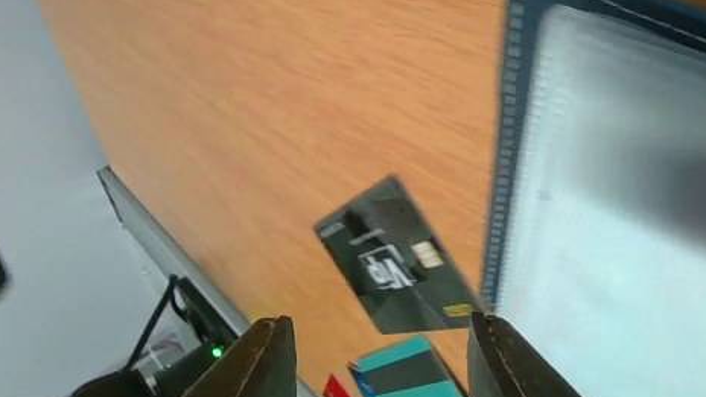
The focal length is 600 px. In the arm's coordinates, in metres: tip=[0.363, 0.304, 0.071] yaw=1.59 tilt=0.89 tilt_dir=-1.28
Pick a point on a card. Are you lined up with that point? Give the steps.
Card: at (393, 262)
Going straight down, the gripper lands at: (569, 206)
Error right in the image: about -0.062 m
Error up in the image: about -0.079 m
Image right, in the arm's axes = (cos(yaw), sin(yaw)) = (cos(1.59), sin(1.59)) = (-0.019, 1.000)
Image up, in the arm's axes = (-sin(yaw), cos(yaw)) = (-1.000, -0.019)
Move = error right * image right + error up * image up = -0.062 * (-0.019, 1.000) + (-0.079) * (-1.000, -0.019) = (0.080, -0.060) m
Goal = tip + move = (0.363, 0.304) + (0.080, -0.060) = (0.443, 0.244) m
Length of the move = sqrt(0.080^2 + (-0.060)^2) = 0.100 m
Lined up (within 0.02 m)? 0.100 >= 0.02, so no
